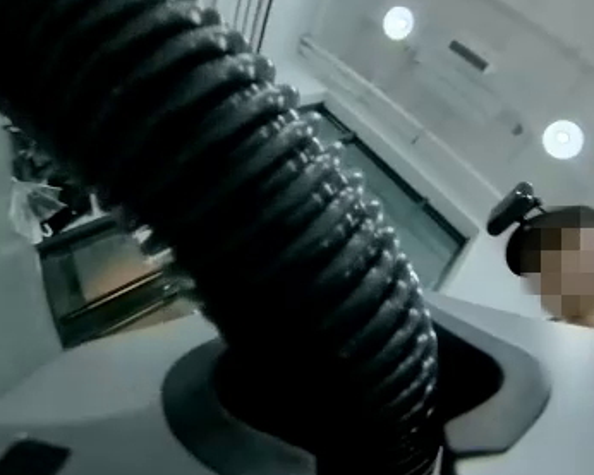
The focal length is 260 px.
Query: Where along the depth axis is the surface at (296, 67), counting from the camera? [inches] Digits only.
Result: 173.5
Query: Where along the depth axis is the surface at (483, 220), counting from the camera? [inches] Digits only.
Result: 132.8
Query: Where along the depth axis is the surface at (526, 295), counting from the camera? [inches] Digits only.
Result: 107.2
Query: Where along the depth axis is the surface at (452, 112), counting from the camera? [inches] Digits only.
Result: 133.8
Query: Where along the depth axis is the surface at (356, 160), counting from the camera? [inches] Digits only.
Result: 159.1
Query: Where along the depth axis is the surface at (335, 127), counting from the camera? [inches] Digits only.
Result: 171.4
